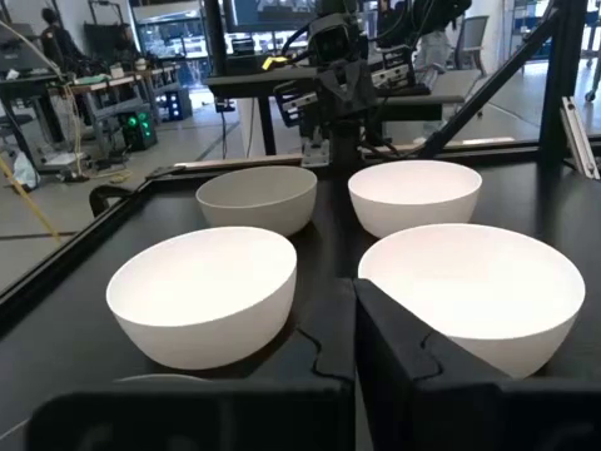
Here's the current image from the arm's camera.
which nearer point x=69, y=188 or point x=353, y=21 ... point x=353, y=21
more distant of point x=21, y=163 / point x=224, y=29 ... point x=21, y=163
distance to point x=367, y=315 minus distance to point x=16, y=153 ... -171.6 inches
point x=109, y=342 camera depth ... 14.6 inches
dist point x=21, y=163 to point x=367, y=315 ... 198.6 inches
